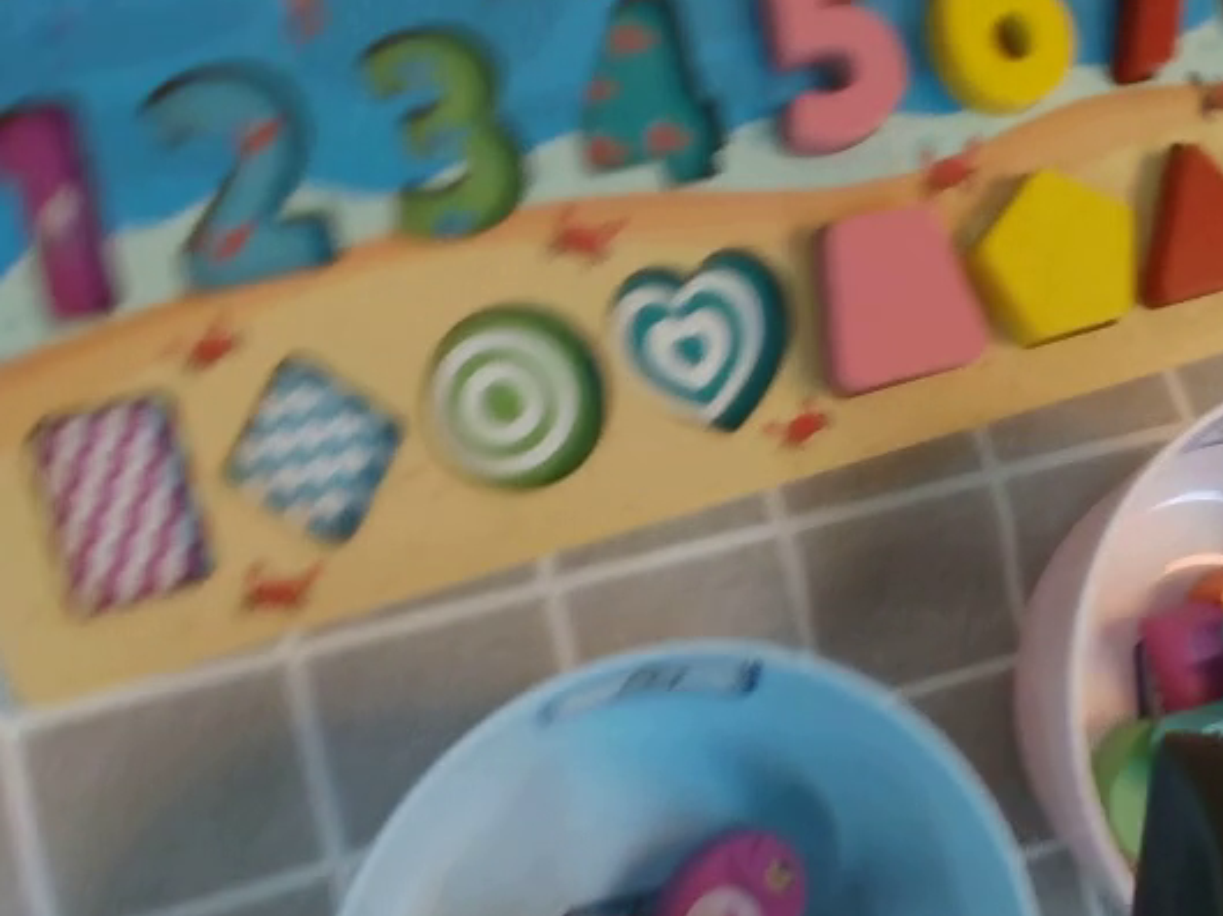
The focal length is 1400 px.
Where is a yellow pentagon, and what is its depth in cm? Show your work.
Pixel: (1057, 253)
Opposite edges: (1004, 329), (1118, 198)
Size in pixels = sqrt((1118 - 1004)^2 + (329 - 198)^2) = 174 px
Actual size: about 3.6 cm
Distance = focal length * actual size / size in pixels = 1400 * 3.6 / 174 = 29.0 cm
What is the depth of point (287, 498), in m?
0.27
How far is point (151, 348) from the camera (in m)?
0.26
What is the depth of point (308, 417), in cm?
26.6
